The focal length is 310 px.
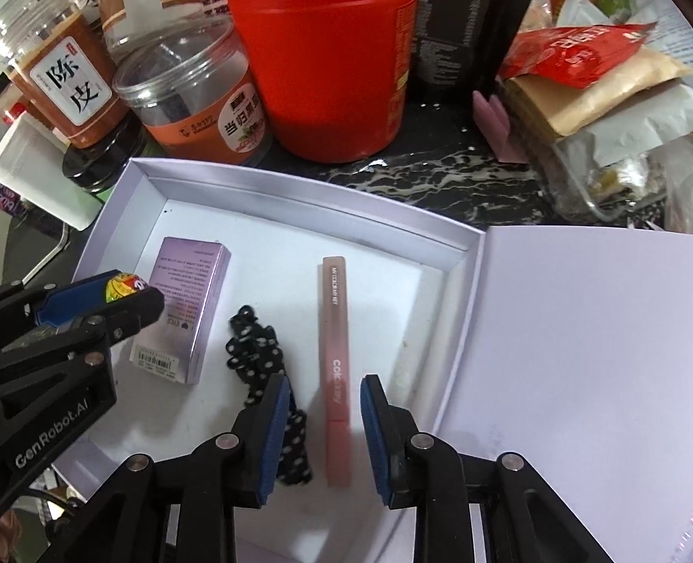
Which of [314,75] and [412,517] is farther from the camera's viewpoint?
[314,75]

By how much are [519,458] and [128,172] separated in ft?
0.808

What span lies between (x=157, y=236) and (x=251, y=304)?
0.321ft

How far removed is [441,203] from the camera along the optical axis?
20.1cm

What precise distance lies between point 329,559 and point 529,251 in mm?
208

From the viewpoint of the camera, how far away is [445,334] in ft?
0.483

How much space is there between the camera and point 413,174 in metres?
0.208

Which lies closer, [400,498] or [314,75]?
[400,498]

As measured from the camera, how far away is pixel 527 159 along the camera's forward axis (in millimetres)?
206

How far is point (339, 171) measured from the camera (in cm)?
20.9

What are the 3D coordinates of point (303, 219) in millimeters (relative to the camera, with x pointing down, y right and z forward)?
(-37, -26, 179)

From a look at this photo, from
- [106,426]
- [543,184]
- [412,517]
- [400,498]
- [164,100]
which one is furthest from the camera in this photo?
[543,184]

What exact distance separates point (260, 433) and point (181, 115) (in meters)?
0.169

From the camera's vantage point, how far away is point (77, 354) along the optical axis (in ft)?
0.229

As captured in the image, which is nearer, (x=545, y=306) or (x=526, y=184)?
(x=545, y=306)

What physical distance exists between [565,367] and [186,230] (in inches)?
9.14

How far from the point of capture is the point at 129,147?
0.153 m

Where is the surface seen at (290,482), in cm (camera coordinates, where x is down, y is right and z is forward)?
(11.3, -3.0, 14.3)

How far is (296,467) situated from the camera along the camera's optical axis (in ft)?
0.464

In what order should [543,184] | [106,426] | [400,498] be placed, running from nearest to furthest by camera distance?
[400,498], [106,426], [543,184]

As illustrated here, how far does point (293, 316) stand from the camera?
177 millimetres

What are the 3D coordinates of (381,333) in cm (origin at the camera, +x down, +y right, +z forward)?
(3.0, 2.0, 17.3)

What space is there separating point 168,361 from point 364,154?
0.186m
